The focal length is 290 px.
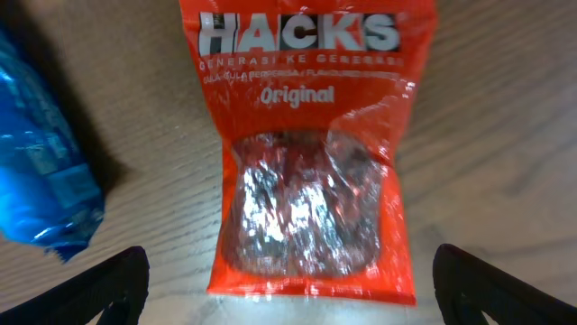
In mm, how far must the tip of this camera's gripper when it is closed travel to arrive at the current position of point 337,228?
46

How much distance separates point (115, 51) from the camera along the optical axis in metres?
0.15

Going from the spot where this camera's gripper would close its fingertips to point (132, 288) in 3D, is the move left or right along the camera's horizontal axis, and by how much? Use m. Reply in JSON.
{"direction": "left", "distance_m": 0.046}

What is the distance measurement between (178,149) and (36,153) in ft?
0.20

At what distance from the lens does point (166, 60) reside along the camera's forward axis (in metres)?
0.15

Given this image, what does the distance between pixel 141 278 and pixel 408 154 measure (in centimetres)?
13.4

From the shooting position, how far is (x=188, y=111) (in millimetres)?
154

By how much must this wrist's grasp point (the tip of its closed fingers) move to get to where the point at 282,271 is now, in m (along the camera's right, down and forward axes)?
(-0.001, 0.019, 0.049)

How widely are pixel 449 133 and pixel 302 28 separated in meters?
0.09

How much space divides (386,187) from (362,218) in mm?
18

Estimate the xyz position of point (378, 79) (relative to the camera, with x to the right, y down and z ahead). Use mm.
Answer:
(38, -33, 119)

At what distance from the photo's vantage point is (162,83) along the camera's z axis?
0.497 feet

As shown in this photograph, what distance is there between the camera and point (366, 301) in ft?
0.58

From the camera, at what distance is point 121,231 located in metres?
0.17

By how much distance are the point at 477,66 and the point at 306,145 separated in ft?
0.32

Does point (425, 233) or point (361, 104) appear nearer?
point (361, 104)

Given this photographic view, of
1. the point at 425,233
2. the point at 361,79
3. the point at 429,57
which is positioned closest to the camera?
the point at 361,79

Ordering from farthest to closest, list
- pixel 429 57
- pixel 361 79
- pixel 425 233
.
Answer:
pixel 425 233
pixel 429 57
pixel 361 79

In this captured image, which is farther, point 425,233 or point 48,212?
point 425,233

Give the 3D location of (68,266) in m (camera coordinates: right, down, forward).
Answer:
(-0.135, 0.065, 0.179)

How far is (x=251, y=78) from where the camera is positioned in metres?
0.12

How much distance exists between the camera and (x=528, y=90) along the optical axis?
0.476 ft

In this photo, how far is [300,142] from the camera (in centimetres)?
12.1

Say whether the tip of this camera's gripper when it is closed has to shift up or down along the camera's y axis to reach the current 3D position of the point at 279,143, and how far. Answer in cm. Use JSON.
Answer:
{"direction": "up", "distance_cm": 4.2}

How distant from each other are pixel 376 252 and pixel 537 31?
131 mm

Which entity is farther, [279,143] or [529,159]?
[529,159]

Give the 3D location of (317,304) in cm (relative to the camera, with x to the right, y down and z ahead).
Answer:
(2.0, 8.7, 17.8)
